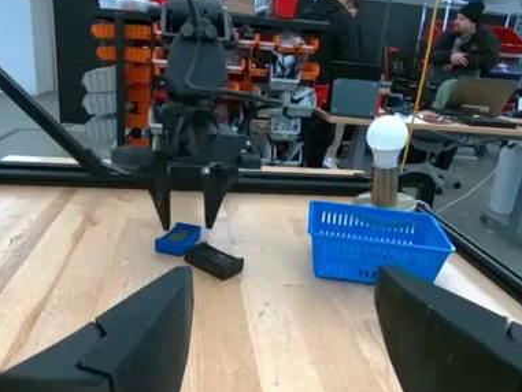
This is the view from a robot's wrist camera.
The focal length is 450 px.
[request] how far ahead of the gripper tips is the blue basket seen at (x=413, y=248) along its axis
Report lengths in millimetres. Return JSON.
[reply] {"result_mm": 322}
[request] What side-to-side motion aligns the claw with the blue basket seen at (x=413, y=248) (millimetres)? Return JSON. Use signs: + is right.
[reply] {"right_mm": 171}
